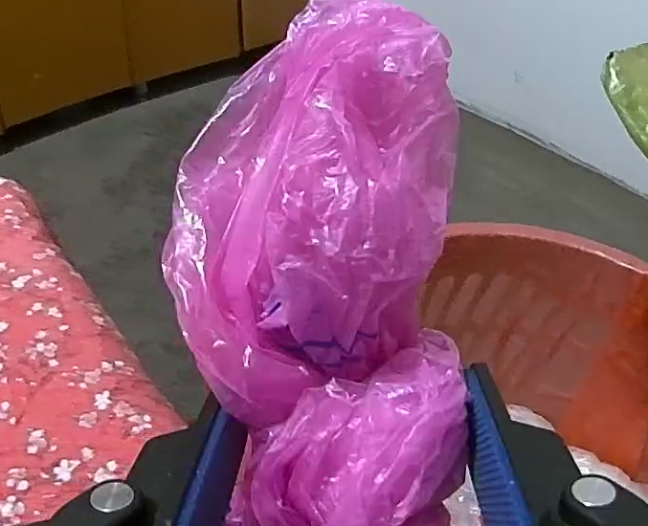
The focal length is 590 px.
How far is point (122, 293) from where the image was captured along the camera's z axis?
3.548 ft

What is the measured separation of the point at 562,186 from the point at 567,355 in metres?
1.071

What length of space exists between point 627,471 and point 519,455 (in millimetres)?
340

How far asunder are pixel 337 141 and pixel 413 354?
0.140ft

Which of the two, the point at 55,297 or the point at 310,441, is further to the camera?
the point at 55,297

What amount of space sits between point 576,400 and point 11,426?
0.367 m

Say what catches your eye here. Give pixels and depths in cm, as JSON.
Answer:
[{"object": "crumpled pink bag", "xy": [320, 263], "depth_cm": 9.4}]

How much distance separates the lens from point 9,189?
0.415 meters

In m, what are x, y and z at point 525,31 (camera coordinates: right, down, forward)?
(0.519, -0.601, 1.387)

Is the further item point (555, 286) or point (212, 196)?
point (555, 286)

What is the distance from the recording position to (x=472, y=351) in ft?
1.356

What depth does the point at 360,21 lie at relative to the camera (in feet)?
0.345

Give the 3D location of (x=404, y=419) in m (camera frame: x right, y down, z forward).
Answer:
(0.013, 0.027, 0.098)

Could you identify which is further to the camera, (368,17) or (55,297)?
(55,297)

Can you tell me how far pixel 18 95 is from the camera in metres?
1.447

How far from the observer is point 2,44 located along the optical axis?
1336mm

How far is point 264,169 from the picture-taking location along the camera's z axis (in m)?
0.099

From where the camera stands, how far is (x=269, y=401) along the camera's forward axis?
3.93 inches
